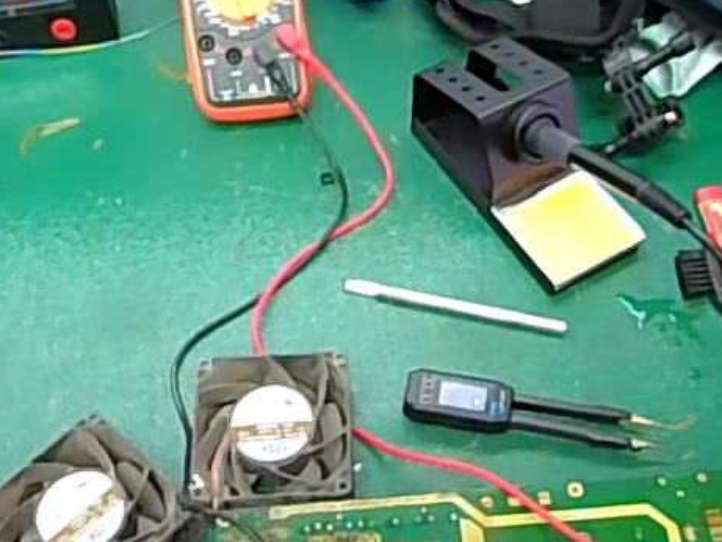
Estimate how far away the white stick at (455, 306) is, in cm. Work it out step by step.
Opposite edges: (342, 285), (566, 331)
Real span across the line of sight ~ 13.7 cm
Span in the image = sqrt((566 - 342)**2 + (331 - 285)**2) = 229 px
Focal length ~ 910 px
Distance = focal length * real span / span in the image = 910 * 13.7 / 229 = 54.4 cm
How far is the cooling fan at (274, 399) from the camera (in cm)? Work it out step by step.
Opposite edges: (190, 425), (353, 425)
Real span across the line of sight ~ 8.6 cm
Span in the image = 353 - 190 = 163 px
Distance = focal length * real span / span in the image = 910 * 8.6 / 163 = 48.0 cm
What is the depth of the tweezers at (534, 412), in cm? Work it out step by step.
Opposite edges: (405, 388), (667, 430)
Real span across the line of sight ~ 14.7 cm
Span in the image = sqrt((667 - 405)**2 + (430 - 388)**2) = 265 px
Distance = focal length * real span / span in the image = 910 * 14.7 / 265 = 50.5 cm
